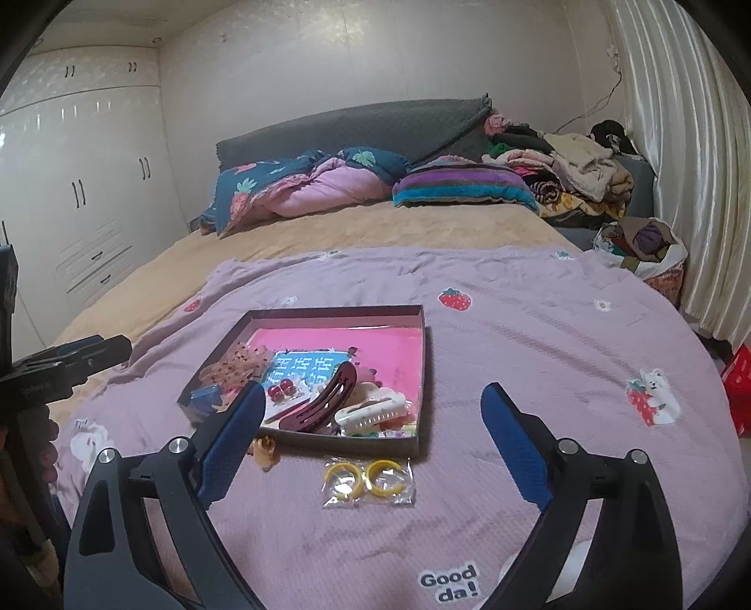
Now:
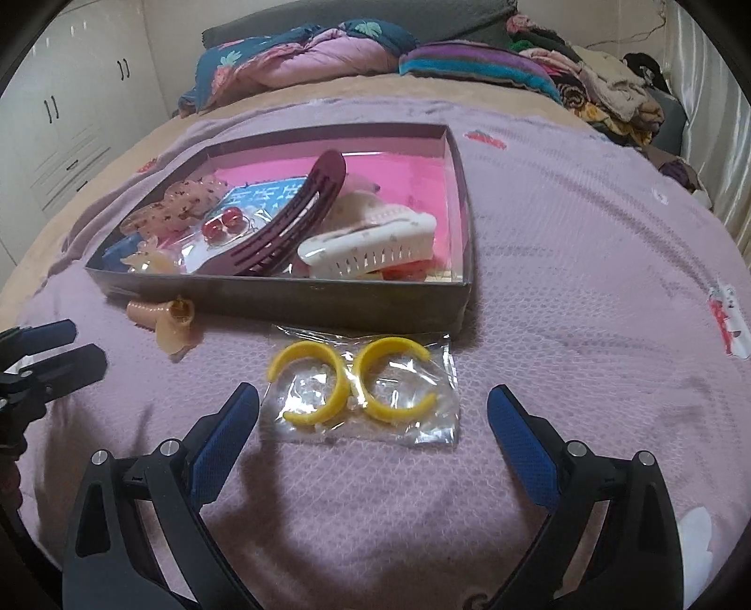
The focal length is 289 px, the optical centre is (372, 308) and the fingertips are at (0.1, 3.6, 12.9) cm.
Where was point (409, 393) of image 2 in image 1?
[391, 483]
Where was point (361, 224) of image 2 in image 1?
[366, 401]
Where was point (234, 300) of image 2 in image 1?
[300, 441]
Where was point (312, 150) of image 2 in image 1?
[329, 325]
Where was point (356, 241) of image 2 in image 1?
[364, 413]
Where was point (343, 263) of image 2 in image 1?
[358, 422]
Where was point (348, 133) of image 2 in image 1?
[353, 313]
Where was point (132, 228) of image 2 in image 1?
[209, 379]
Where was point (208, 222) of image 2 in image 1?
[271, 387]
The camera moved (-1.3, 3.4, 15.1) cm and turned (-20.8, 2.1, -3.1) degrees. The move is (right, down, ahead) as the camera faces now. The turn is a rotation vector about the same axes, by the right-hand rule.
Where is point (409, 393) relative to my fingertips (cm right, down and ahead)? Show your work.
Same point in image 1: (391, 483)
Lens distortion: large, but it mostly cancels out here
Without the rotation = (391, 483) rotated by (20.8, -2.1, 3.1) degrees = (373, 361)
Disparity in x = 373 - 409 = -36 px
Pixels from centre = 373 - 372 = 1 px
Depth = (focal length · move right - pixels from centre · move ahead) / disparity = (289 · (-1.3) - 1 · 15.1) / (-36) = (-375.7 - 15.1) / (-36) = -390.8 / (-36) = 10.9 cm
Right of the camera ≈ 1.4 cm
Down from the camera ≈ 3.4 cm
Offset = (right, down, depth) - fingertips = (1.4, 3.4, 10.9) - (0.1, 3.6, 12.9) = (1.3, -0.2, -2.0) cm
If I closed now, would that point be between the fingertips? yes
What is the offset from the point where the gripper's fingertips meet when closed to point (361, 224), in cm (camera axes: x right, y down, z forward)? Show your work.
Same point in image 1: (366, 401)
Lens distortion: too large to triangulate
Depth ≈ 15.3 cm
Right of the camera ≈ -0.6 cm
Down from the camera ≈ -4.6 cm
Offset = (right, down, depth) - fingertips = (-0.6, -4.6, 15.3) - (0.1, 3.6, 12.9) = (-0.7, -8.2, 2.4) cm
If I closed now, would that point be between the fingertips? no
